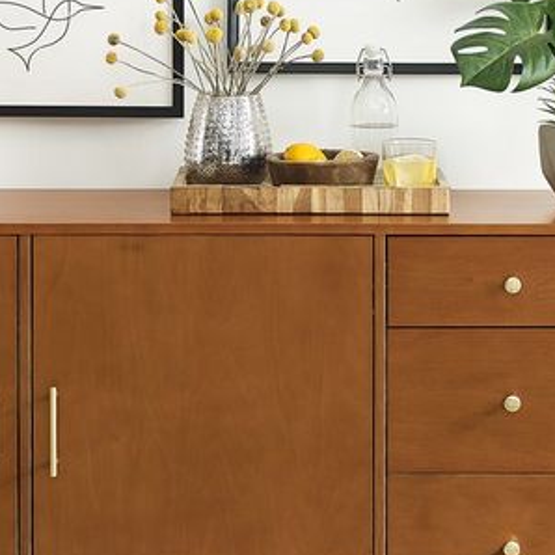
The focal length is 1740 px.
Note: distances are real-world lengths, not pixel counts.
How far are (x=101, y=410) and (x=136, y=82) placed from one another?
0.61 m

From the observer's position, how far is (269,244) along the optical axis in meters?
2.45

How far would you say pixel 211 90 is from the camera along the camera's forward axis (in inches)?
107

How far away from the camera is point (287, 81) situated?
283 cm

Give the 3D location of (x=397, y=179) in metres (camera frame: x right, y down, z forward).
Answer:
(0.18, -0.14, 2.55)

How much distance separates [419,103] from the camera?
2833mm

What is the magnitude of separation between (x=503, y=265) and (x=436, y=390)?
201 mm

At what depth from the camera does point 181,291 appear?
2.45m

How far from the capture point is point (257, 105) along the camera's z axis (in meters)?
2.62

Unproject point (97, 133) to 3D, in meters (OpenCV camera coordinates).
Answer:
(-0.29, -0.24, 2.85)

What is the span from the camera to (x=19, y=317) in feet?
8.07

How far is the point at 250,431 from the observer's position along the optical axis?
2474 mm

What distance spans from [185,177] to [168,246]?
0.61 ft

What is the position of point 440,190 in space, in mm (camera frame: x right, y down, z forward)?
(234, -124, 2501)

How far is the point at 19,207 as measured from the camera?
8.59 feet

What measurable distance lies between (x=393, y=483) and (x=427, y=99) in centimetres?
68

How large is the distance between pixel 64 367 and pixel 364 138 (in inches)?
24.6

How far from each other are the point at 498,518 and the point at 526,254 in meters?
0.38
